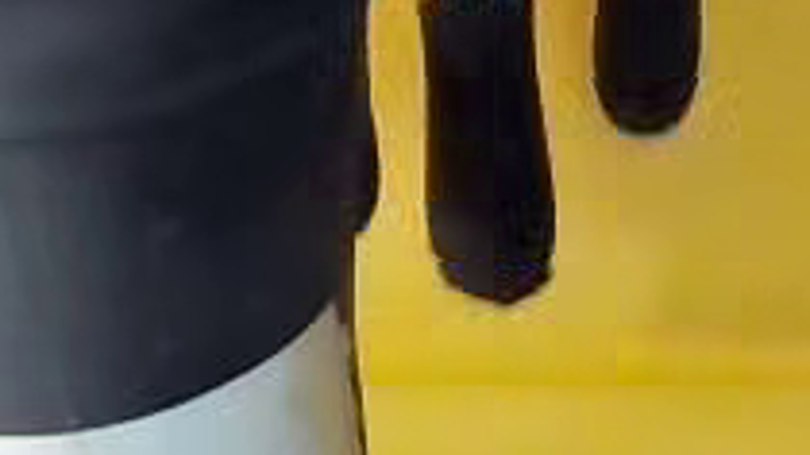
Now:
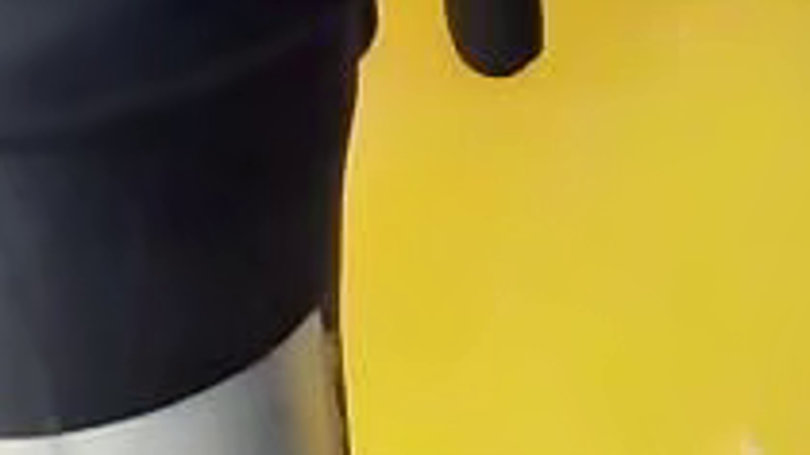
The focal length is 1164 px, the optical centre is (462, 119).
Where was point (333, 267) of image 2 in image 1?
on the gripper
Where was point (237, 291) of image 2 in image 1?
on the gripper
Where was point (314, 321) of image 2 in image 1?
on the gripper
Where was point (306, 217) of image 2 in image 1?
on the gripper
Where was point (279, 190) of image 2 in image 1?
on the gripper
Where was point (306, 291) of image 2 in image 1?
on the gripper
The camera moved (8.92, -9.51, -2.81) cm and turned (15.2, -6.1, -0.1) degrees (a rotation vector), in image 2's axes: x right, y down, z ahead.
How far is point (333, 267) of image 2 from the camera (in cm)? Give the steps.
In image 1: it moves with the camera, so can't triangulate
Depth ≈ 6.9 cm
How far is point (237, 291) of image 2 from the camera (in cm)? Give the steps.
In image 1: it moves with the camera, so can't triangulate
Depth ≈ 6.2 cm
